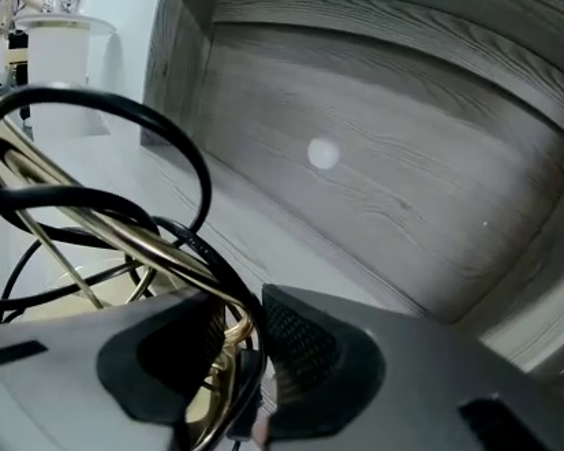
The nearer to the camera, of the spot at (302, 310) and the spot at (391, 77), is the spot at (302, 310).
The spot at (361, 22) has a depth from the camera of 6.9 in.
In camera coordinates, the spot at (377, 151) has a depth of 10.0 in.
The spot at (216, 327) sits 3.9 in from the camera.
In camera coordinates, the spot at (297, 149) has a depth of 12.3 in.
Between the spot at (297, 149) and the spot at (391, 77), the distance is 6.6 in.
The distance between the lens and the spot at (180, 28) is 9.4 in.
